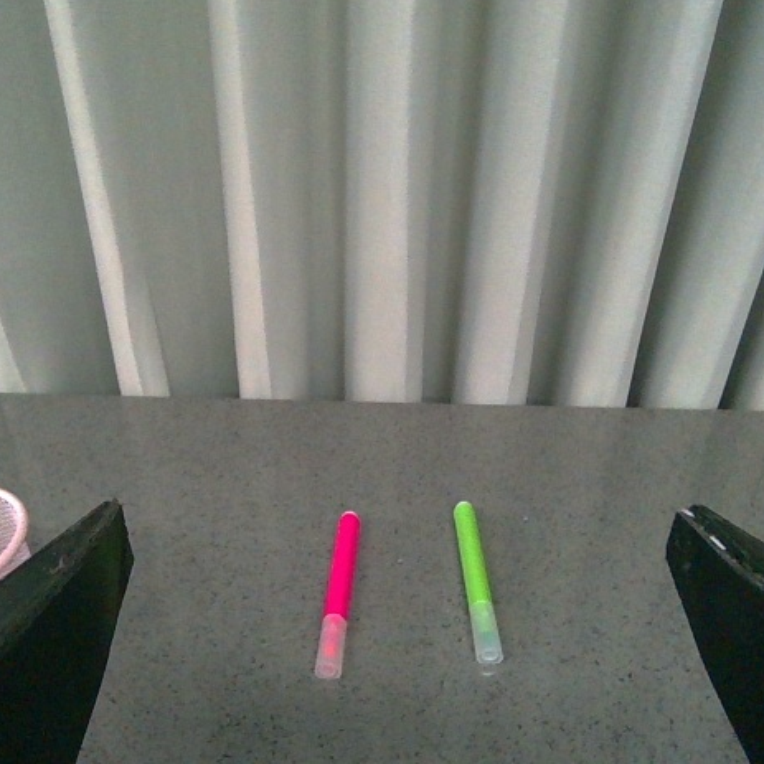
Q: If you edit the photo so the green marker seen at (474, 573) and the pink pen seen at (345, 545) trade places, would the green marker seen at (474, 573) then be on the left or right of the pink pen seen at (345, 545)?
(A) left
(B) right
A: A
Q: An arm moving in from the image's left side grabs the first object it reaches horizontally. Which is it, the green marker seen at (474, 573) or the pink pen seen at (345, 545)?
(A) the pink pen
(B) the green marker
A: A
